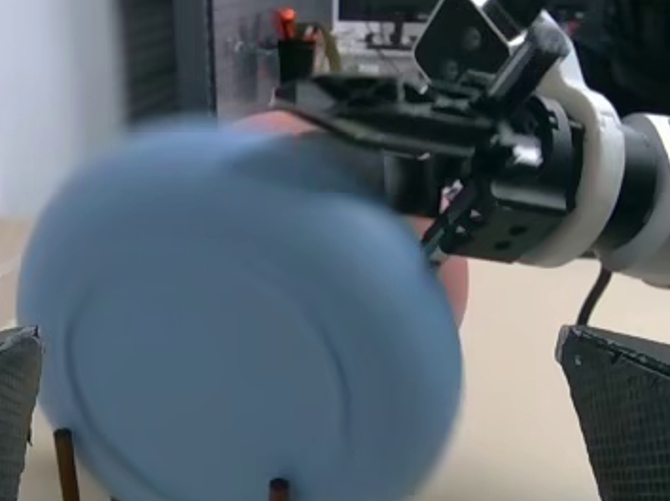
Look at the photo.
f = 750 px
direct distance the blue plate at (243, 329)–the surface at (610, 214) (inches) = 5.5
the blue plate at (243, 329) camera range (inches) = 10.3
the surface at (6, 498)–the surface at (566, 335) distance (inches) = 3.0
